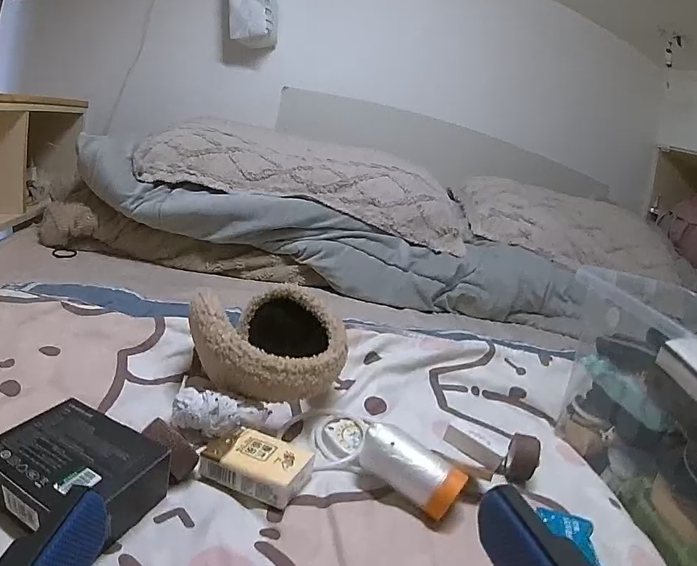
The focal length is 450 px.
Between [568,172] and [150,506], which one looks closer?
[150,506]

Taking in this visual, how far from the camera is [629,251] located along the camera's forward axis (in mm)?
1007

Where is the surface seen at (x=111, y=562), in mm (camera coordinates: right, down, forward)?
(-138, 162, 197)

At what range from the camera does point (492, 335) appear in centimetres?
79.8

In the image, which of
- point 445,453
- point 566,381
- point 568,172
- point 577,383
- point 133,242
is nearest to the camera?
point 445,453

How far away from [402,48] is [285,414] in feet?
3.79

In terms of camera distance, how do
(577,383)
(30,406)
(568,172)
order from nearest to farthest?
(30,406)
(577,383)
(568,172)

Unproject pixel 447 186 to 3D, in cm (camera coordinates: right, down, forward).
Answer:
(30.1, -29.6, 130.9)

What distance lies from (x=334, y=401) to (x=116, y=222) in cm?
57.5

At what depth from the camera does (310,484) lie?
0.32m

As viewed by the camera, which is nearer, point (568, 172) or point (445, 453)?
point (445, 453)

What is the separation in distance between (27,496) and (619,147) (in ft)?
5.91

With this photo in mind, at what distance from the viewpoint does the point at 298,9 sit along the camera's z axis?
1.10m

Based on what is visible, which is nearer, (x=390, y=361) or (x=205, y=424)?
(x=205, y=424)

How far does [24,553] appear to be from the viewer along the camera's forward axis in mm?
58

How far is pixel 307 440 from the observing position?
1.221 feet

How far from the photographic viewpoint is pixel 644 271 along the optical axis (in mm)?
982

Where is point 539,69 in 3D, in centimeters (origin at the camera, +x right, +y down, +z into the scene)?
(63.6, -71.7, 125.1)

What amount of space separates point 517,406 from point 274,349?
304 mm

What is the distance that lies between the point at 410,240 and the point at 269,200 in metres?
0.28

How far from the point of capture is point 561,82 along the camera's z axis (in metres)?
1.27

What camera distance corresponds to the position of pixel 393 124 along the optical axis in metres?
1.24

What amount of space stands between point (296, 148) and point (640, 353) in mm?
781
